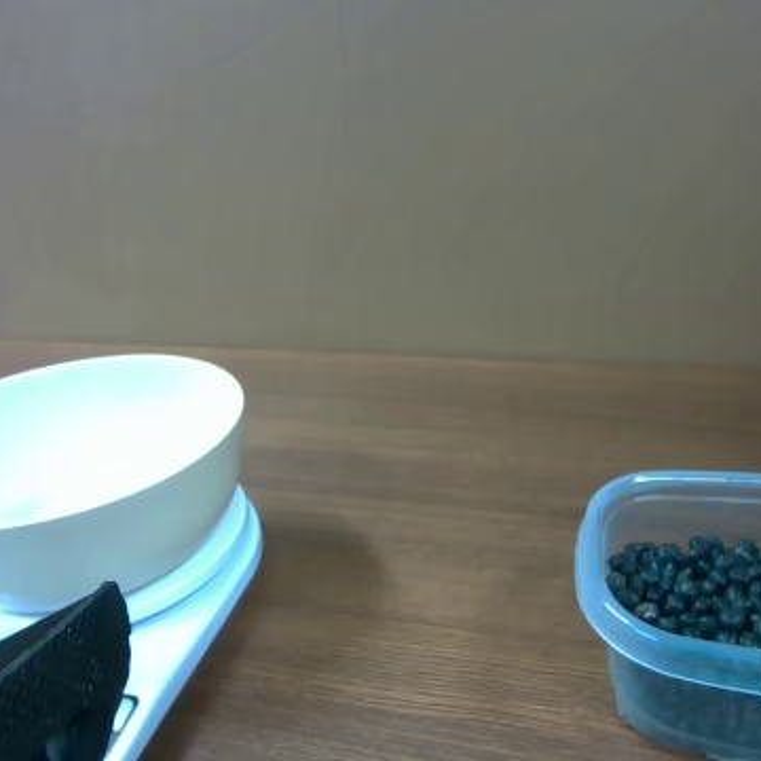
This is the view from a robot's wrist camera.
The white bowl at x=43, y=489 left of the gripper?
Yes
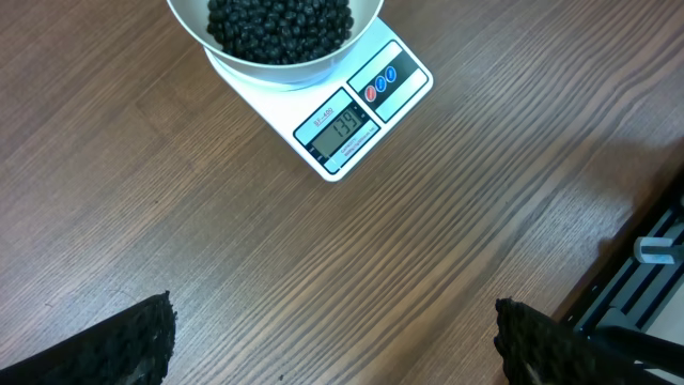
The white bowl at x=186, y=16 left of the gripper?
Yes
